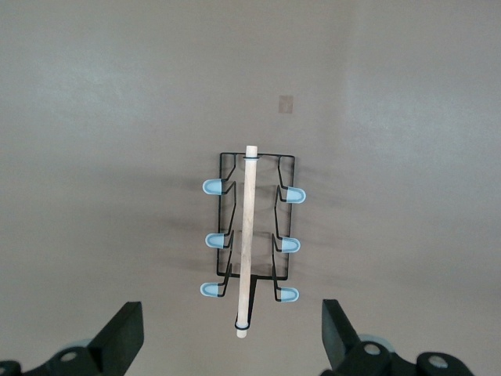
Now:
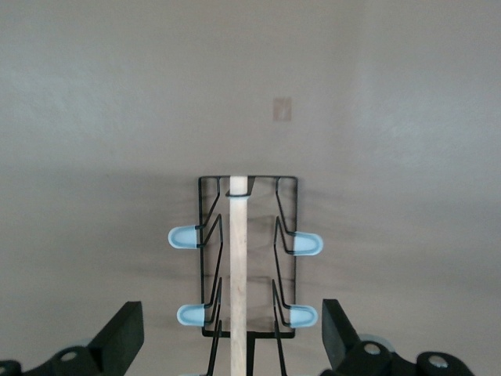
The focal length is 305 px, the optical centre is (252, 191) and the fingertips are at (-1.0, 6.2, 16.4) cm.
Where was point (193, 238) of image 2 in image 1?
[219, 187]
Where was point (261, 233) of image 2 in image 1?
[266, 198]
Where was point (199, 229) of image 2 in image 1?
[223, 182]
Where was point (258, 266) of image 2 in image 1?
[262, 224]
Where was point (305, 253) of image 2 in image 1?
[294, 201]
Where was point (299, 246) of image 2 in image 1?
[290, 196]
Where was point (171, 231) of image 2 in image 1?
[205, 181]
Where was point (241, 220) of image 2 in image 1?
[252, 174]
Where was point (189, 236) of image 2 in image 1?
[217, 186]
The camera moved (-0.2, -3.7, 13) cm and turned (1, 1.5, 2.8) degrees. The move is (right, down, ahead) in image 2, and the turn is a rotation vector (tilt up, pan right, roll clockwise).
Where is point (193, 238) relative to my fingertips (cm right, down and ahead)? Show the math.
Match in image 1: (219, 187)
Lens distortion: small
Corrected for the turn = (219, 187) rotated by (-1, -1.5, -2.8) degrees = (211, 194)
Parallax in y = 194 - 238 = -44 px
Pixels from centre = 194 - 191 = 3 px
Depth = (focal length * move down - pixels from centre * move ahead) / parallax = (305 * (-3.7) - 3 * 13) / (-44) = (-1128.5 - 39) / (-44) = -1167.5 / (-44) = 26.5 cm
Right of the camera = (x - centre x) * depth / focal length = (193 - 252) * 26.5 / 305 = -5.1 cm
Down from the camera = (y - centre y) * depth / focal length = (238 - 191) * 26.5 / 305 = 4.1 cm
From the fingertips = (right, down, depth) - fingertips = (-5.1, 4.1, 26.5) - (-1.0, 6.2, 16.4) = (-4.1, -2.1, 10.1) cm
Is that point where the fingertips would close? no
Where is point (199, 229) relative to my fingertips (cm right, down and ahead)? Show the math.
Match in image 1: (223, 182)
Lens distortion: small
Corrected for the turn = (223, 182) rotated by (-1, -1.5, -2.8) degrees = (215, 189)
Parallax in y = 189 - 229 = -40 px
Pixels from centre = 189 - 191 = -2 px
Depth = (focal length * move down - pixels from centre * move ahead) / parallax = (305 * (-3.7) - (-2) * 13) / (-40) = (-1128.5 - (-26)) / (-40) = -1102.5 / (-40) = 27.6 cm
Right of the camera = (x - centre x) * depth / focal length = (199 - 252) * 27.6 / 305 = -4.8 cm
Down from the camera = (y - centre y) * depth / focal length = (229 - 191) * 27.6 / 305 = 3.4 cm
From the fingertips = (right, down, depth) - fingertips = (-4.8, 3.4, 27.6) - (-1.0, 6.2, 16.4) = (-3.8, -2.8, 11.2) cm
Is that point where the fingertips would close? no
